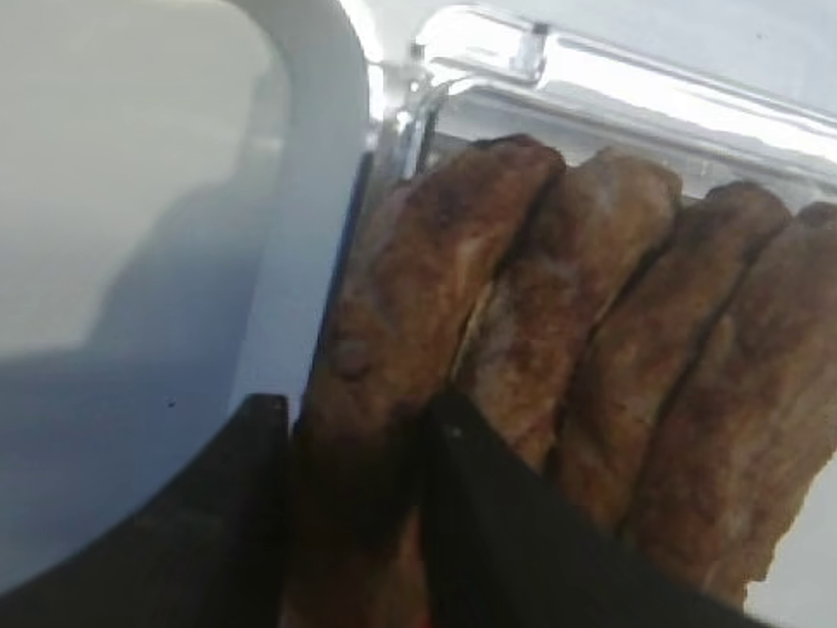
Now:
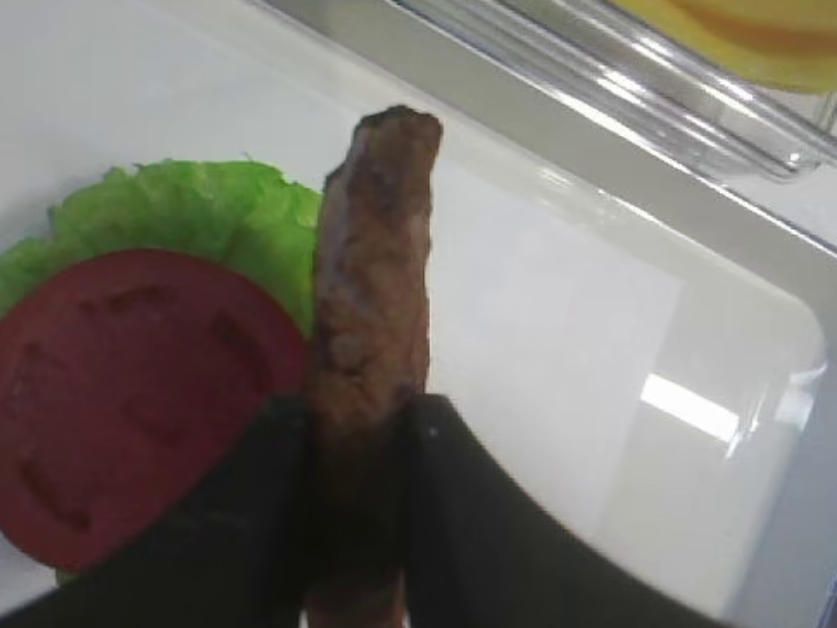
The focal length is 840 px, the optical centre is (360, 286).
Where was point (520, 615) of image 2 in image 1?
on the gripper
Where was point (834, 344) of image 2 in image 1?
[286, 60]
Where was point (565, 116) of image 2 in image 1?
out of view
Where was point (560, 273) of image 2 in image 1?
out of view
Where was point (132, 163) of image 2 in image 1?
out of view
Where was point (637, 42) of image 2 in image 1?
out of view
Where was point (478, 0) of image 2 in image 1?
out of view
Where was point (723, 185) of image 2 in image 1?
out of view
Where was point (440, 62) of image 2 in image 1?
out of view
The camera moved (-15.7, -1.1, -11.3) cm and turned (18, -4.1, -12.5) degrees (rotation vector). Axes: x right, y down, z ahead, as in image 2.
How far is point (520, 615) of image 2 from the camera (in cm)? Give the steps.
In image 1: it moves with the camera, so can't triangulate
Depth ≈ 6.4 cm
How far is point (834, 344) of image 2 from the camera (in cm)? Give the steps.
In image 1: (286, 60)
Lens distortion: small
With the camera's turn undone = (286, 60) rotated by (-18, 4.1, 12.5) degrees = (368, 324)
Shift in x = 368 − 834 = -466 px
Pixels from centre = 368 − 360 = 8 px
Depth = (focal length × move right − pixels from centre × move ahead) ÷ shift = (840 × (-15.7) − 8 × (-11.3)) ÷ (-466) = (-13188 − (-90.4)) ÷ (-466) = -13097.6 ÷ (-466) = 28.1 cm
